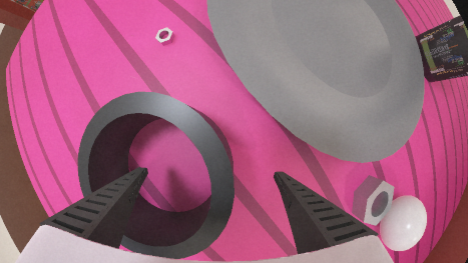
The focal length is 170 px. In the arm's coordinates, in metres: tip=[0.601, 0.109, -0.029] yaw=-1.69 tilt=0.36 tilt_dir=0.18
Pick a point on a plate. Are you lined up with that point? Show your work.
Plate: pixel (320, 49)
Spot straight below the gripper: (214, 165)
Offset right in the image: about 0.081 m
Offset up in the image: about 0.094 m
Image right, in the arm's axes = (cos(yaw), sin(yaw)) = (cos(-1.69), sin(-1.69)) = (-0.119, -0.993)
Image up, in the arm's axes = (-sin(yaw), cos(yaw)) = (0.993, -0.119)
Move = offset right * image right + offset up * image up = 0.081 * (-0.119, -0.993) + 0.094 * (0.993, -0.119) = (0.084, -0.092) m
New position = tip + move = (0.601, 0.109) + (0.084, -0.092) = (0.685, 0.017) m
Distance to move = sqrt(0.084^2 + (-0.092)^2) = 0.125 m
Lined up (within 0.02 m)? 0.125 >= 0.02, so no
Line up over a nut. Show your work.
Nut: pixel (164, 33)
Spot straight below the gripper: (214, 165)
Offset right in the image: about -0.044 m
Offset up in the image: about 0.105 m
Image right, in the arm's axes = (cos(yaw), sin(yaw)) = (cos(-1.69), sin(-1.69)) = (-0.119, -0.993)
Image up, in the arm's axes = (-sin(yaw), cos(yaw)) = (0.993, -0.119)
Move = offset right * image right + offset up * image up = -0.044 * (-0.119, -0.993) + 0.105 * (0.993, -0.119) = (0.110, 0.031) m
New position = tip + move = (0.601, 0.109) + (0.110, 0.031) = (0.711, 0.140) m
Distance to move = sqrt(0.110^2 + 0.031^2) = 0.114 m
Lined up before moving (within 0.02 m)? 0.114 >= 0.02, so no
